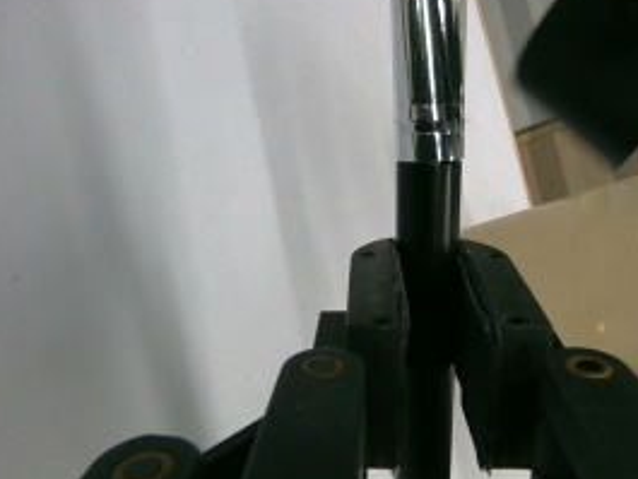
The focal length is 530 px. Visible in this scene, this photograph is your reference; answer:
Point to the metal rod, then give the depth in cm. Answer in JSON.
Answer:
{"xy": [427, 46], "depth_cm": 7.8}

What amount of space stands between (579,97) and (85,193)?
10.8 centimetres

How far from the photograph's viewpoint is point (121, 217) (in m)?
0.134

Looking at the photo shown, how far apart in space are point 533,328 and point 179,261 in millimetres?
101

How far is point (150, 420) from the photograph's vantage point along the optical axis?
0.125 meters

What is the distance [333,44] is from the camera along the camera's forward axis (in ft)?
0.784

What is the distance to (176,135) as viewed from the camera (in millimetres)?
154

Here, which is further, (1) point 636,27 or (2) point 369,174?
(2) point 369,174

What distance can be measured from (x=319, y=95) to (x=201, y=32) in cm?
5.8

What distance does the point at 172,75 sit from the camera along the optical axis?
0.524ft

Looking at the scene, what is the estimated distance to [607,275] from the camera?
202 millimetres

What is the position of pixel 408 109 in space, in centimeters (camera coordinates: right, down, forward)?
(1.4, -2.0, 8.1)

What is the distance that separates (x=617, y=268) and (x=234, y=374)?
0.156 meters

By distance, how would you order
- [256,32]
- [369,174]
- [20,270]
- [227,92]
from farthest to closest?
[369,174]
[256,32]
[227,92]
[20,270]

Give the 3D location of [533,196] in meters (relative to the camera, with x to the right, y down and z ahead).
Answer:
(0.615, -0.125, 1.443)

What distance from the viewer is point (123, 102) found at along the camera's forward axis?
0.144m

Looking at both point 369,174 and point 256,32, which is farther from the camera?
point 369,174

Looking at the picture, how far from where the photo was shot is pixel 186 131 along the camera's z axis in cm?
15.8
